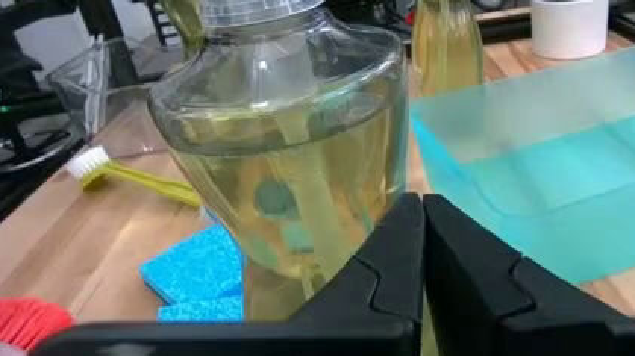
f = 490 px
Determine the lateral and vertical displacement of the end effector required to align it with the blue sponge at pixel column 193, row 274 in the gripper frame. left: 14 centimetres, then down: 15 centimetres
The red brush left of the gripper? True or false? true
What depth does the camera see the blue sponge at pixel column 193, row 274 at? approximately 34 centimetres
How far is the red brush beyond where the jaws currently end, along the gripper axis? approximately 14 centimetres
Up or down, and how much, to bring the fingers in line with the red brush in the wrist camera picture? down: 15 centimetres
